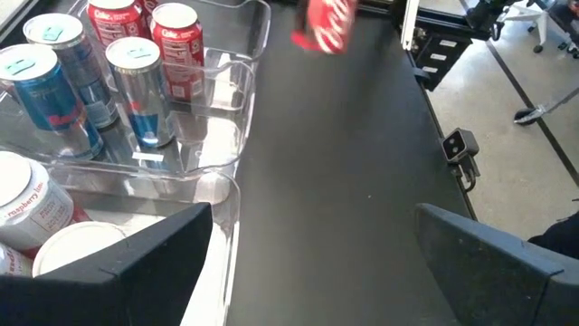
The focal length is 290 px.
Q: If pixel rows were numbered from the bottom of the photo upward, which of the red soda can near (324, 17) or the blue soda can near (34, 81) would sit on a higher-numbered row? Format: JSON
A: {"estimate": "the red soda can"}
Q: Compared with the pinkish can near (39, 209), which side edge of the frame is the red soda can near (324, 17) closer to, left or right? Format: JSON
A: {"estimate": "right"}
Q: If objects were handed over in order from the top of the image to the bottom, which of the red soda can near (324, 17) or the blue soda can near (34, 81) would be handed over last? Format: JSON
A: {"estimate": "the blue soda can"}
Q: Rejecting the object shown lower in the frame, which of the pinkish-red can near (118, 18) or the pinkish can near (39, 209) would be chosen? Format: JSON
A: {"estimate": "the pinkish-red can"}
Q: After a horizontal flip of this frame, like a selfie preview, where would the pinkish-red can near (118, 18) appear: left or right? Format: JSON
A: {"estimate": "right"}
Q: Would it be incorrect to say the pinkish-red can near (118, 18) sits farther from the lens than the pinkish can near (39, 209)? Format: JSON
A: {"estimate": "no"}
